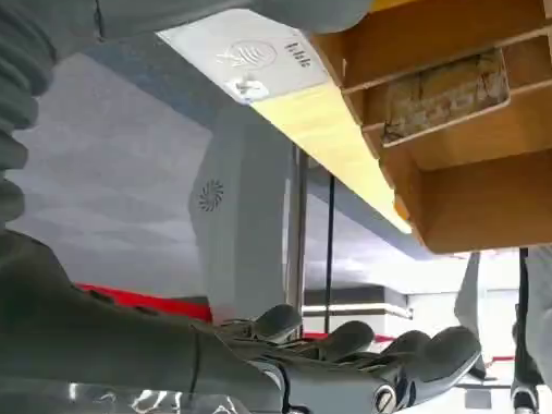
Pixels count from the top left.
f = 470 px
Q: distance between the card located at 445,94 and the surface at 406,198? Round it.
10 centimetres
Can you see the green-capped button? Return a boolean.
false
